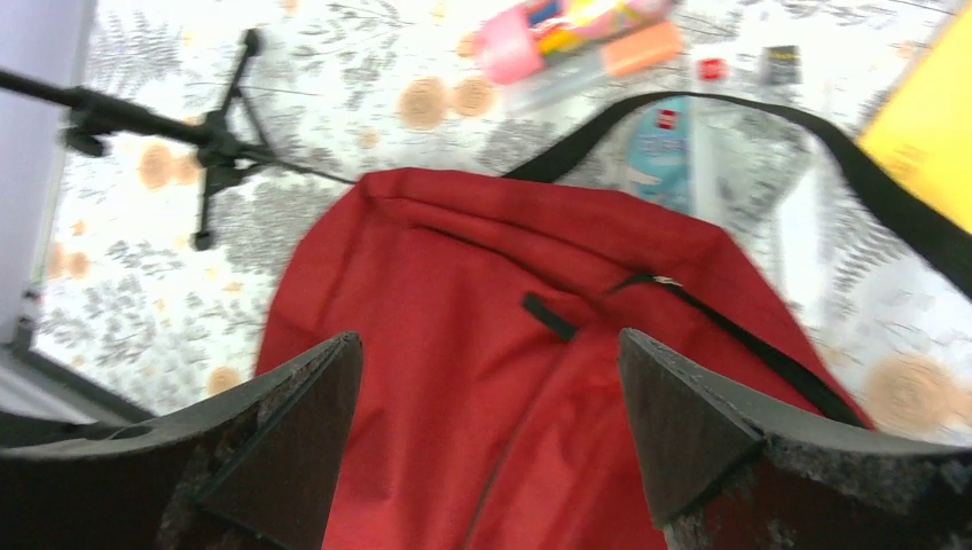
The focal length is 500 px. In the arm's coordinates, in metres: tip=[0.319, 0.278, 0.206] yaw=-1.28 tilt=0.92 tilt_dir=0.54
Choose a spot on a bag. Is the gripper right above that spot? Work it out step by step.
Bag: at (487, 274)
Where the gripper would land: (573, 312)
Offset right in the picture ≈ -0.055 m
Offset up in the picture ≈ 0.024 m
Picture right, in the arm's axes = (cos(yaw), sin(yaw)) = (cos(-1.28), sin(-1.28)) = (0.287, -0.958)
Picture up, in the arm's axes = (-sin(yaw), cos(yaw)) = (0.958, 0.287)
Move = offset right × picture right + offset up × picture up = -0.055 × (0.287, -0.958) + 0.024 × (0.958, 0.287) = (0.007, 0.060) m
New position = tip + move = (0.319, 0.278) + (0.007, 0.060) = (0.326, 0.338) m
Distance to move = √(0.007² + 0.060²) = 0.060 m
Lined up (within 0.02 m)? 0.060 ≥ 0.02, so no
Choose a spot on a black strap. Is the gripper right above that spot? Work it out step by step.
Black strap: at (933, 235)
Where the gripper would land: (573, 312)
Offset right in the picture ≈ 0.195 m
Offset up in the picture ≈ 0.043 m
Picture right, in the arm's axes = (cos(yaw), sin(yaw)) = (cos(-1.28), sin(-1.28)) = (0.287, -0.958)
Picture up, in the arm's axes = (-sin(yaw), cos(yaw)) = (0.958, 0.287)
Move = offset right × picture right + offset up × picture up = 0.195 × (0.287, -0.958) + 0.043 × (0.958, 0.287) = (0.097, -0.174) m
New position = tip + move = (0.319, 0.278) + (0.097, -0.174) = (0.416, 0.104) m
Distance to move = √(0.097² + (-0.174)²) = 0.199 m
Lined up (within 0.02 m)? 0.199 ≥ 0.02, so no
